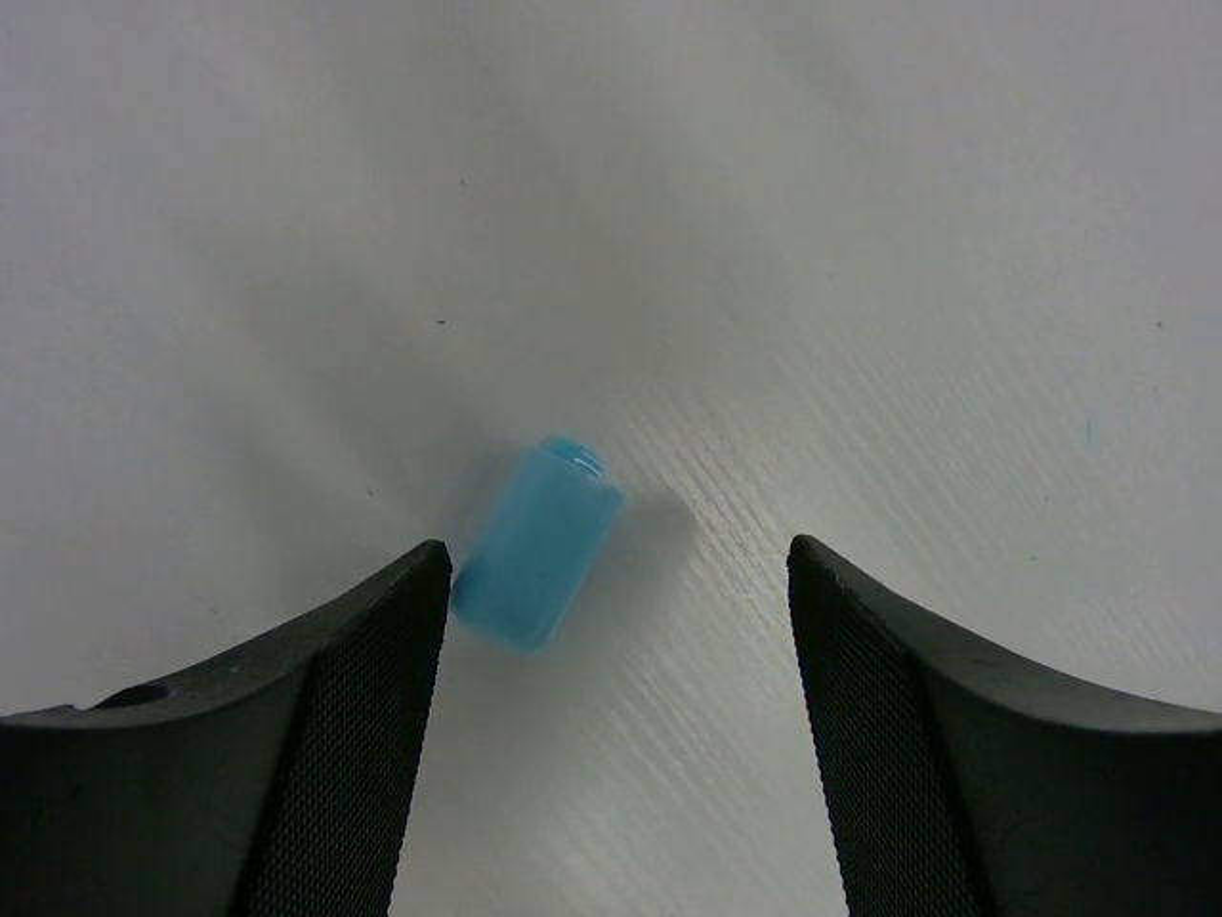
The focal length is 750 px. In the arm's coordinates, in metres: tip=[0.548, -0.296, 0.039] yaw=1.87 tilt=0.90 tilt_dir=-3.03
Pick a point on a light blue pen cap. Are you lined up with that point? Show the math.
Light blue pen cap: at (527, 564)
Where the gripper would land, going straight down: (606, 550)
Error right in the image ≈ -0.016 m
Error up in the image ≈ -0.002 m
Image right, in the arm's axes = (cos(yaw), sin(yaw)) = (cos(1.87), sin(1.87)) = (-0.295, 0.956)
Image up, in the arm's axes = (-sin(yaw), cos(yaw)) = (-0.956, -0.295)
Move = error right * image right + error up * image up = -0.016 * (-0.295, 0.956) + (-0.002) * (-0.956, -0.295) = (0.007, -0.015) m
Goal = tip + move = (0.548, -0.296) + (0.007, -0.015) = (0.555, -0.311) m
Distance to move = sqrt(0.007^2 + (-0.015)^2) = 0.017 m
Lined up (within 0.02 m)? 0.017 < 0.02, so yes
